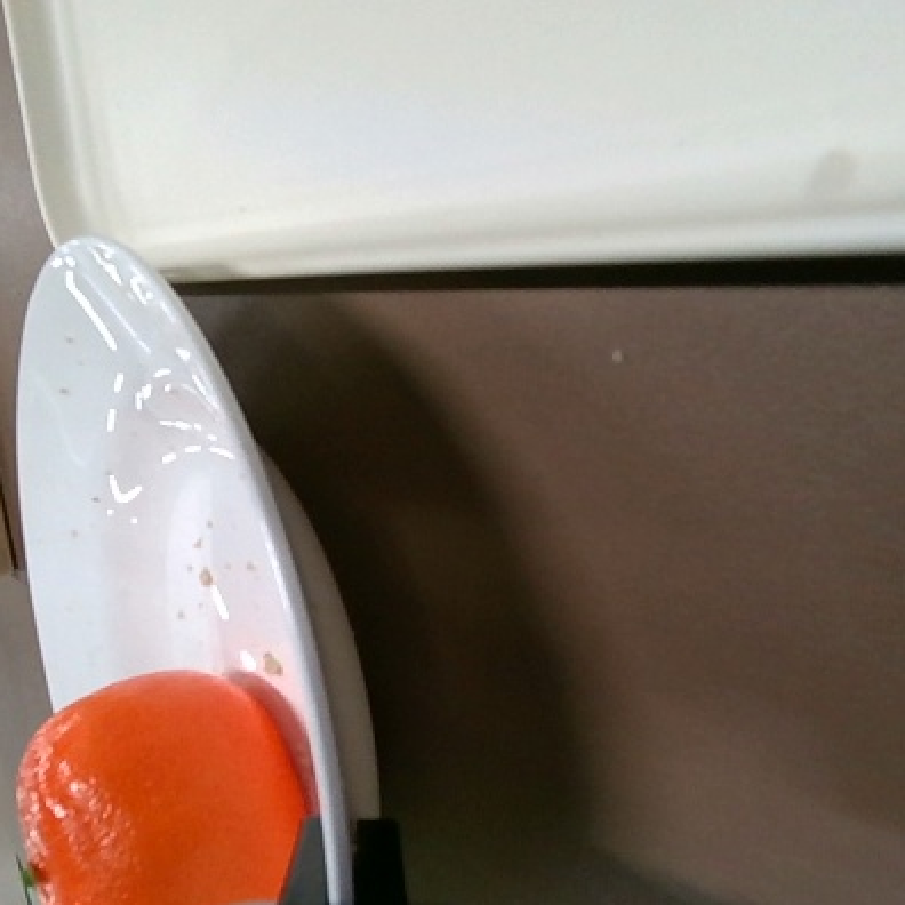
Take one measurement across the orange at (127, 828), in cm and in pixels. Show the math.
Real span ≈ 5.8 cm
Edge pixels: (31, 868), (291, 762)
Span in pixels = sqrt((291 - 31)^2 + (868 - 762)^2) = 281 px
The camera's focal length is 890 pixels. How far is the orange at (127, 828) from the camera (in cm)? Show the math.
Distance from the camera = focal length * real span / span in pixels = 890 * 5.8 / 281 = 18.4 cm
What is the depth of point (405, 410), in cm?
16.6
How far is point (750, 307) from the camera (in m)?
0.11
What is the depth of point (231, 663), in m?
0.23
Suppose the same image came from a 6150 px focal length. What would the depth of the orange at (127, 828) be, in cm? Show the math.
Distance from the camera = focal length * real span / span in pixels = 6150 * 5.8 / 281 = 126.9 cm
